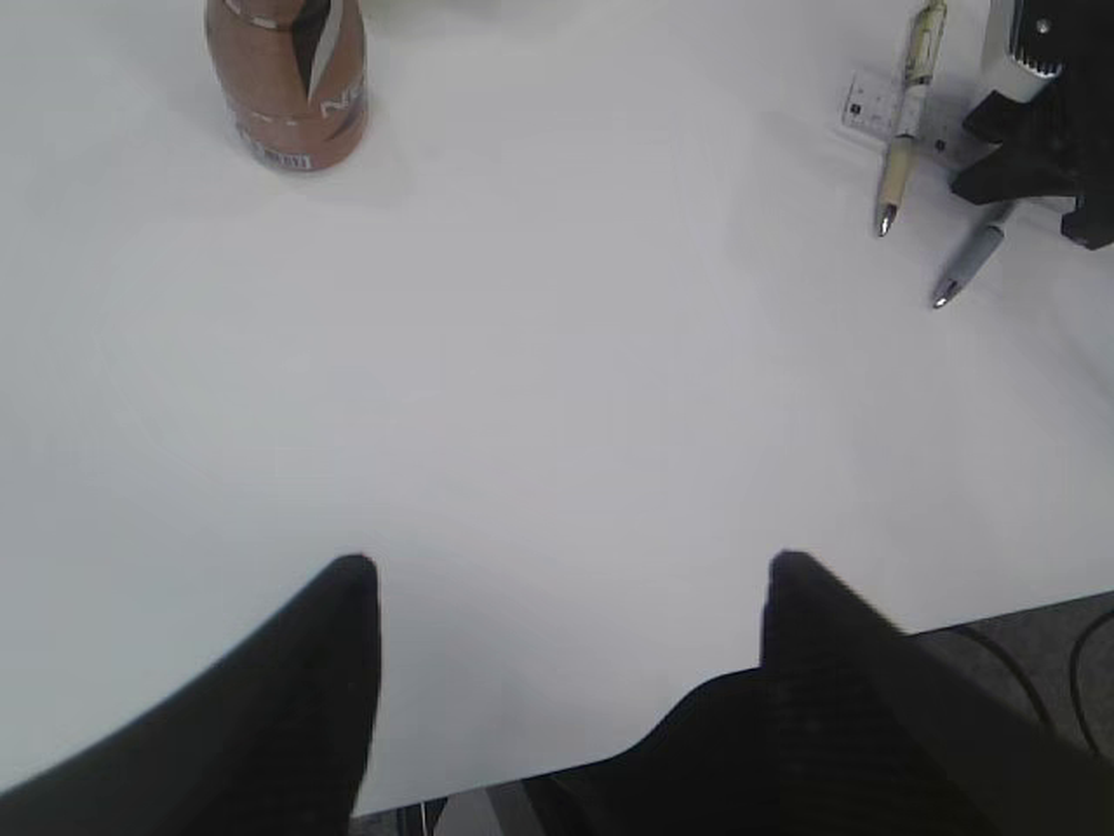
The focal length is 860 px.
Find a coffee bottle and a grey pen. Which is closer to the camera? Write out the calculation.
Coffee bottle: pixel (288, 79), depth: about 31.0 cm
Grey pen: pixel (966, 265), depth: about 45.8 cm
Depths: 31.0 < 45.8
Closer to the camera: coffee bottle
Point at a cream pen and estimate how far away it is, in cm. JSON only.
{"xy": [905, 131], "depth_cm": 46.2}
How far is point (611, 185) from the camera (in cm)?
42.5
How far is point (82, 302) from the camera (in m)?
0.360
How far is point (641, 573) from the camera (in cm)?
39.9
